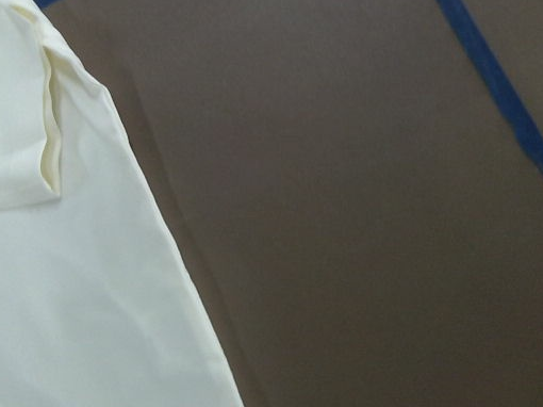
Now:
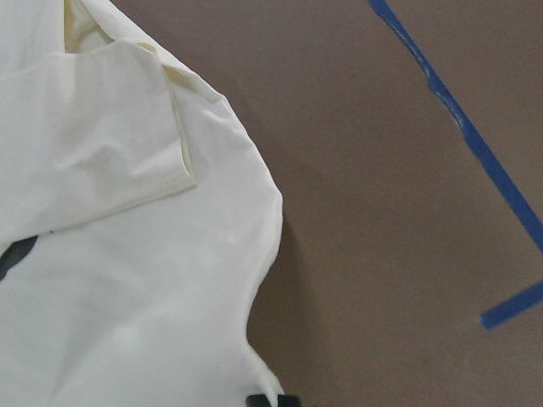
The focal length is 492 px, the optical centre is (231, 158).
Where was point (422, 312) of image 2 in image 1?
out of view
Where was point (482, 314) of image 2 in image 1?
out of view
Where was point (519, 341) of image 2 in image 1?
out of view
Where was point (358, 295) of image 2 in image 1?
out of view
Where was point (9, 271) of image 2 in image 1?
out of view
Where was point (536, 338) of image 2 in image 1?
out of view
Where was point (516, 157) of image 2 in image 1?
out of view
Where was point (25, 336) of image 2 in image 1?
out of view
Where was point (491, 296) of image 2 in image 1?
out of view
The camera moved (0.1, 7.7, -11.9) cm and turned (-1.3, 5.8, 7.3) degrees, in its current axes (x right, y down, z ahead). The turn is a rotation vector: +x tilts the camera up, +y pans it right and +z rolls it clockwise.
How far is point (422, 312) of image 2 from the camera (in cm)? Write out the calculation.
In image 1: out of view, so can't triangulate
Depth ≈ 31.3 cm
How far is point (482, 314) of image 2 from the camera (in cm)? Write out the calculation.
In image 1: out of view, so can't triangulate
Depth ≈ 30.6 cm
